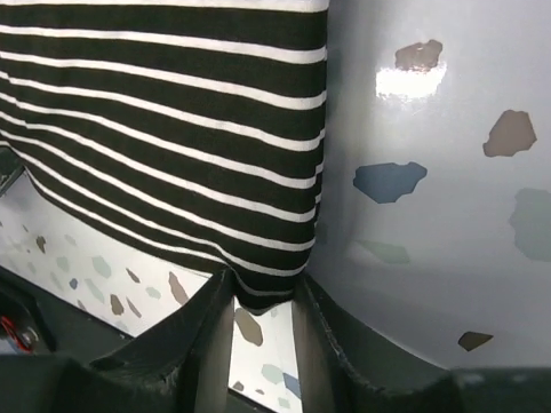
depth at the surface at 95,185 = 182 mm
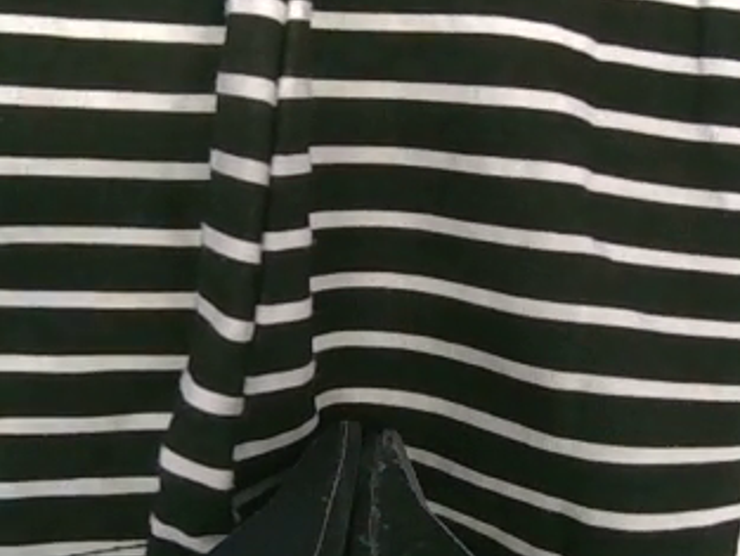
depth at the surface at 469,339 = 147 mm
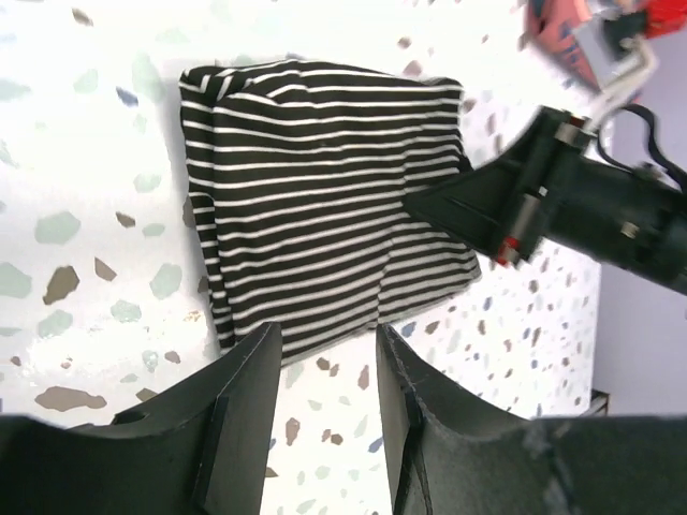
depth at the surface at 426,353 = 389 mm
